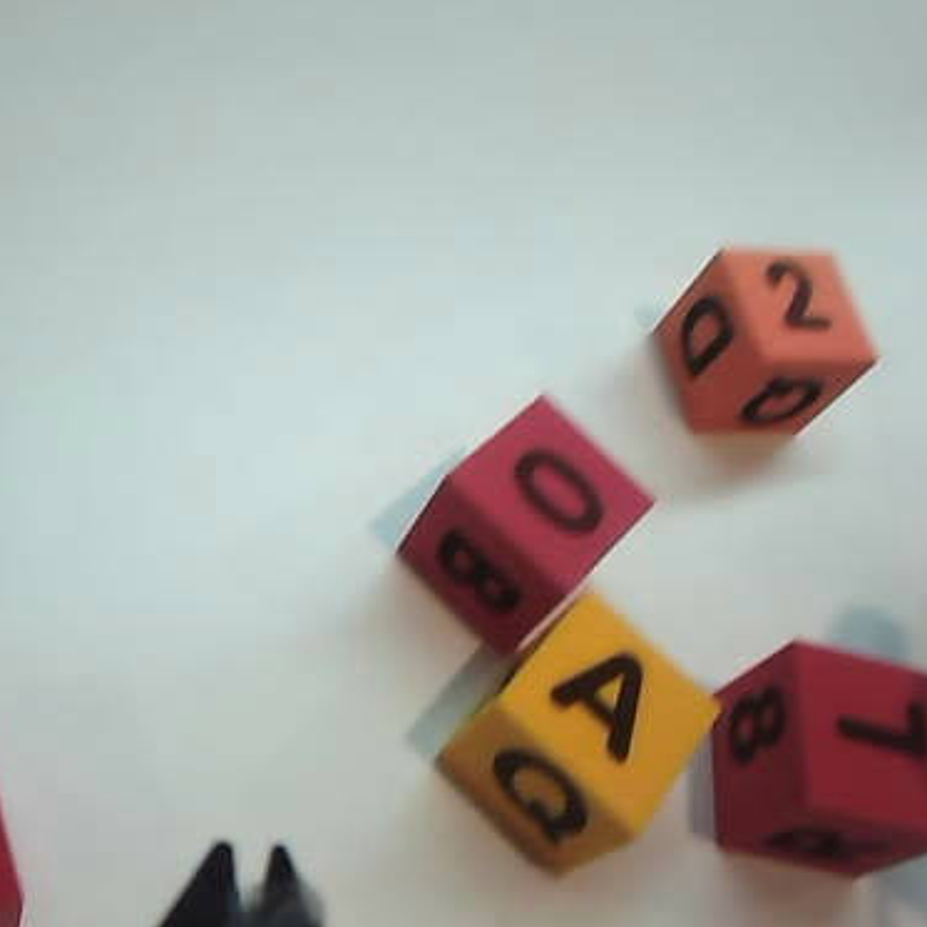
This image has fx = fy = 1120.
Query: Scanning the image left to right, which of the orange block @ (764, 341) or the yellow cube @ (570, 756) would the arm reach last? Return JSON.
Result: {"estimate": "the orange block"}
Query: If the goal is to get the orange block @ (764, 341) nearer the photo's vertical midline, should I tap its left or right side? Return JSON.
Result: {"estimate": "right"}
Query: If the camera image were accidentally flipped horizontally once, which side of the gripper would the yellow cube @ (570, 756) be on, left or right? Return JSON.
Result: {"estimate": "left"}
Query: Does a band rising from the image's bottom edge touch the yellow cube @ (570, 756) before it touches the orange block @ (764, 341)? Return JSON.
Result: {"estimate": "yes"}
